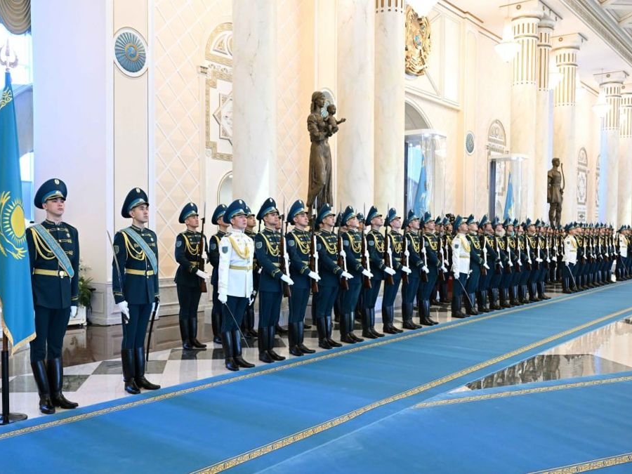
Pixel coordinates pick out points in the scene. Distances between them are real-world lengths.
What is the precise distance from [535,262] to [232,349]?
7.05m

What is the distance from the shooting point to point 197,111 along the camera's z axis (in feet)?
28.1

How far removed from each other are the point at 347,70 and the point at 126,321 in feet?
21.1

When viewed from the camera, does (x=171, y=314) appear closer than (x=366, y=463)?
No

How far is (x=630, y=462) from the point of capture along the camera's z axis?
121 inches

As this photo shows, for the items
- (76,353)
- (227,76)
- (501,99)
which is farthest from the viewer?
(501,99)

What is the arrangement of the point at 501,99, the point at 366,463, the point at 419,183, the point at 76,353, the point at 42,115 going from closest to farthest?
1. the point at 366,463
2. the point at 76,353
3. the point at 42,115
4. the point at 419,183
5. the point at 501,99

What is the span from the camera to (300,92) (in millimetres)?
10454

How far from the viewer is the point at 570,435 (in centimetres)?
342

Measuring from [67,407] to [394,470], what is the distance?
2109 millimetres

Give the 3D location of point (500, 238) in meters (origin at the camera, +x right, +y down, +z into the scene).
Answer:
(2.80, 0.02, 9.32)

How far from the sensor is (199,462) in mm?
2897

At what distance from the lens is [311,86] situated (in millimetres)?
10378

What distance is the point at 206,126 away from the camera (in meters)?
8.74

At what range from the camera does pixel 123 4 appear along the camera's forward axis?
7.18 metres

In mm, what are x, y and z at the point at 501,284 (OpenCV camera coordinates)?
(2849, 734, 9410)

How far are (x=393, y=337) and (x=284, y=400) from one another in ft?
9.05

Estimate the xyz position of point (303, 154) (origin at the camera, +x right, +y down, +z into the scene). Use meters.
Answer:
(-0.22, -1.45, 10.59)

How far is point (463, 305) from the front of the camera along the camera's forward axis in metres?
9.39

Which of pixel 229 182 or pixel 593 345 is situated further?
pixel 229 182

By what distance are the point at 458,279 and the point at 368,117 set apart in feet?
9.52

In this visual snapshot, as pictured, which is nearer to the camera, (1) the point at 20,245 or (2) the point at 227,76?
(1) the point at 20,245

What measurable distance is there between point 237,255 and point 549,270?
31.5 ft
